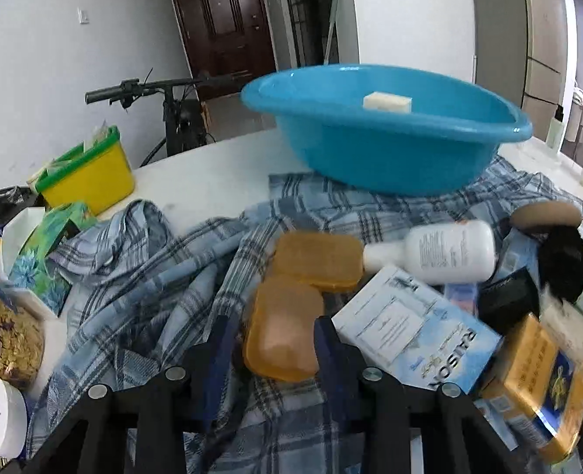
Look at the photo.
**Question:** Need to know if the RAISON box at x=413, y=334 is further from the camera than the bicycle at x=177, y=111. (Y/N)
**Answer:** N

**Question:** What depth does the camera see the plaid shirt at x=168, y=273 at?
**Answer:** about 16.1 centimeters

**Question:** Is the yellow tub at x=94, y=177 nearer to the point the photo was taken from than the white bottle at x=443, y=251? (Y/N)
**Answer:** N

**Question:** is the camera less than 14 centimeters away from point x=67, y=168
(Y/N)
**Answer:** N

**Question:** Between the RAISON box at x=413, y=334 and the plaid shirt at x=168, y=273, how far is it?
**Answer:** about 15.2 centimeters

